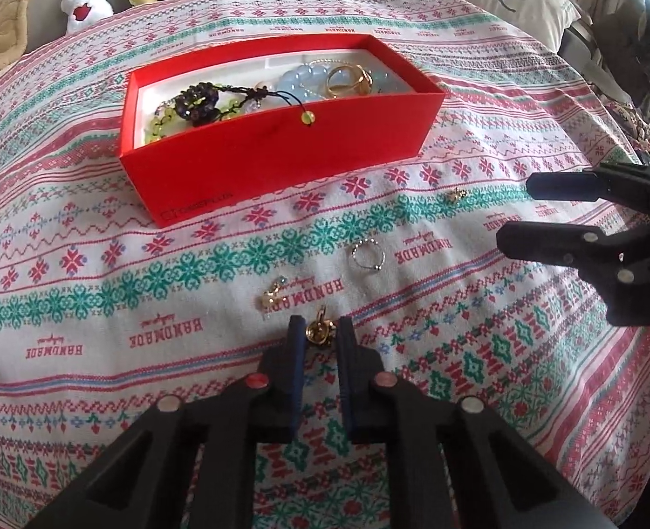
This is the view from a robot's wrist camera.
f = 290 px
Q: In this picture, how far from the camera is the point at (x=85, y=339) (inches)? Roughly is fine. Digits only.
A: 4
Q: What is the distance between the camera and the point at (x=320, y=75) (inches)? Roughly is fine. Digits only.
A: 6
Q: Which has the larger depth value, the point at (x=325, y=398) or the point at (x=312, y=32)?
A: point at (x=312, y=32)
Q: Work out how far the point at (x=325, y=398) is from the point at (x=320, y=75). Answer in inches. Roughly is fine. Digits only.
A: 7
Q: What depth would a depth sensor at the camera report for the point at (x=304, y=22) (inches)? Roughly is fine. Digits only.
A: 10
Q: Need depth of the point at (x=262, y=134) from the camera. Answer in inches. Roughly is fine. Digits only.
A: 5
Q: Work out how far the point at (x=297, y=237) is from the camera's viewpoint. Answer in inches. Roughly is fine. Digits only.
A: 6
Q: So how far is the point at (x=297, y=237) from the point at (x=85, y=339) (inches)? Roughly is fine. Digits only.
A: 5
